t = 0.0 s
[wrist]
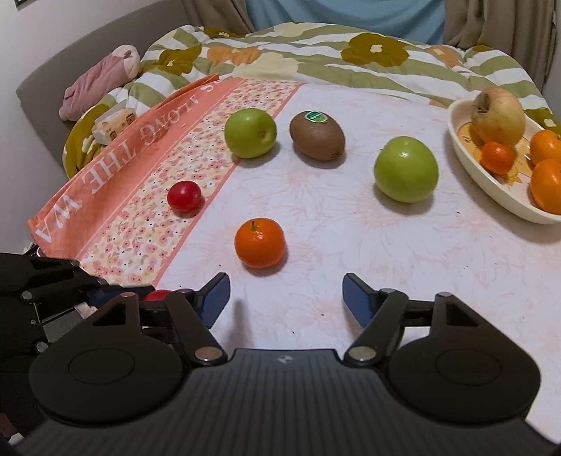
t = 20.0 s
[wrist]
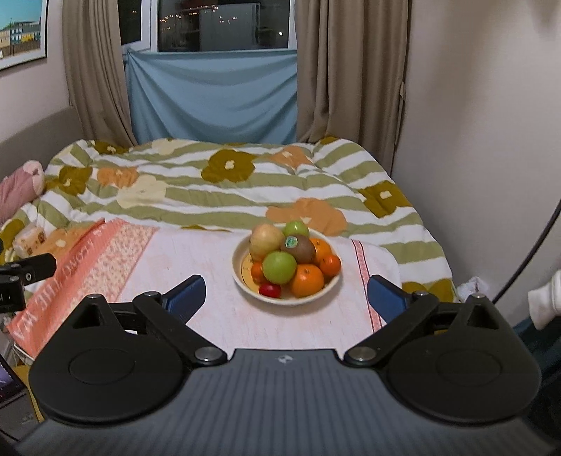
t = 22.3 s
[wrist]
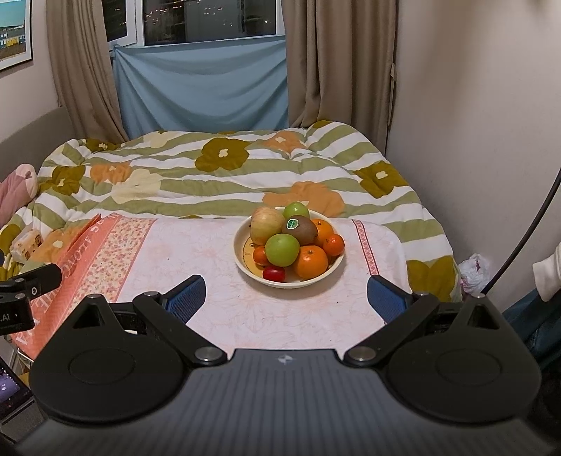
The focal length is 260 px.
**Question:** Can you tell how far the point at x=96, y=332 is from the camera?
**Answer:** 55 mm

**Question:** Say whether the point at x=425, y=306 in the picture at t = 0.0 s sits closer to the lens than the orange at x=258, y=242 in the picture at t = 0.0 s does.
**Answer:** Yes

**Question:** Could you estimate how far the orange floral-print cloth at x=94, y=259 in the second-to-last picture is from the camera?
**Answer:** 464 mm

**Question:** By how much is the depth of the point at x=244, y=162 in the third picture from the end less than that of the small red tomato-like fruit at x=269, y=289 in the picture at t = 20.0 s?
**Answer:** 140 mm

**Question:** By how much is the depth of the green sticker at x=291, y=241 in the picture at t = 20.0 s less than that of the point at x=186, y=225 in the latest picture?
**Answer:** 111 mm

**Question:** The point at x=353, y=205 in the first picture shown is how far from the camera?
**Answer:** 219 mm

